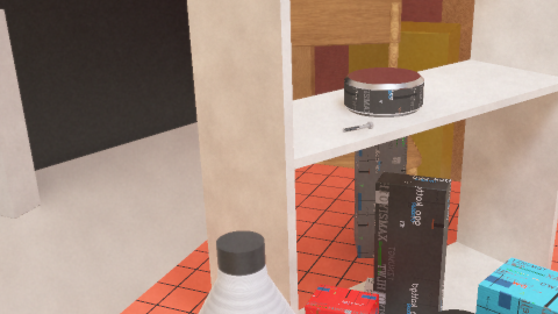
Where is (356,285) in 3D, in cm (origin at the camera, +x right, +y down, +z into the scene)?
(10.7, 17.8, 94.6)

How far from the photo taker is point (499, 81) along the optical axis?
2.767 ft

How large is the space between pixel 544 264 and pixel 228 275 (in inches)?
25.70

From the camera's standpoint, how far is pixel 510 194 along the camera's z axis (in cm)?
95.5

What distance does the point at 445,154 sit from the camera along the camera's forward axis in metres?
2.478

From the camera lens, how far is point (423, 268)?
0.828 meters

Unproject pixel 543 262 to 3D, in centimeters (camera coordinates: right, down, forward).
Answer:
(36.1, 14.3, 93.4)

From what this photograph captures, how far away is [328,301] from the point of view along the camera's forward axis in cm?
81.3

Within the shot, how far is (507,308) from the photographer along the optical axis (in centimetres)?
63.3

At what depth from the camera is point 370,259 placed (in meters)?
1.033

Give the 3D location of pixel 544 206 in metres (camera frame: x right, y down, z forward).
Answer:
(0.352, 0.066, 0.913)

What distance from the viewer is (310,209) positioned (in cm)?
121.0

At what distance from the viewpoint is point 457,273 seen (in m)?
0.967
